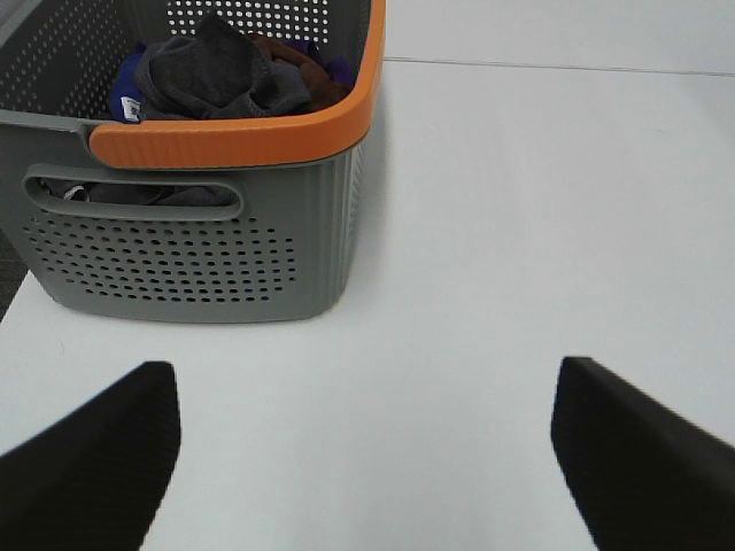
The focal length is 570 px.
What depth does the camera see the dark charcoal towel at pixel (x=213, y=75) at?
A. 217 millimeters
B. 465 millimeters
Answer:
B
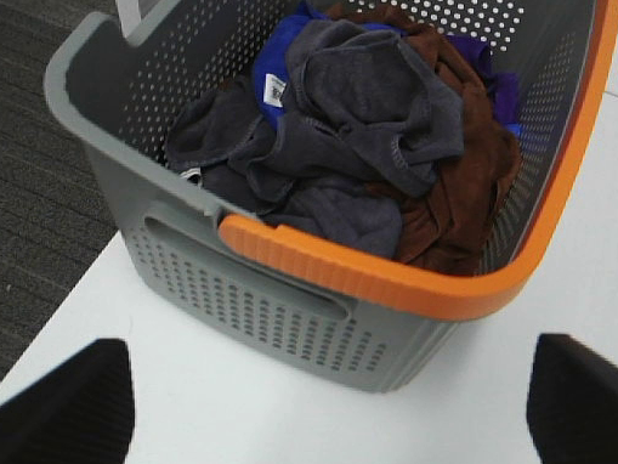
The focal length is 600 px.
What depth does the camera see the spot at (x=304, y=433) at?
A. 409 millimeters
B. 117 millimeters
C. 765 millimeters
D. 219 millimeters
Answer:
A
